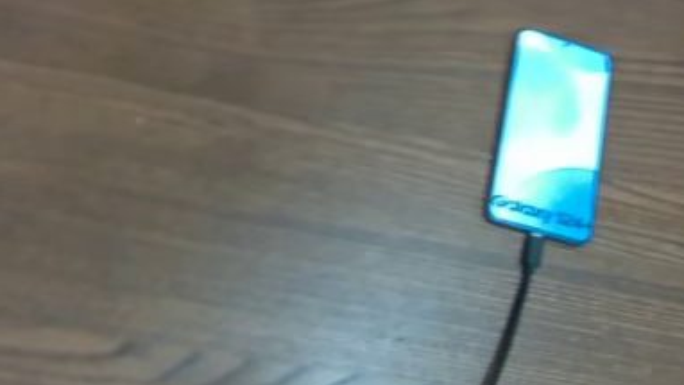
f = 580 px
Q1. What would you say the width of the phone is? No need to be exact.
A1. 7 centimetres.

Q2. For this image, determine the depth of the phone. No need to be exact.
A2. 41 centimetres.

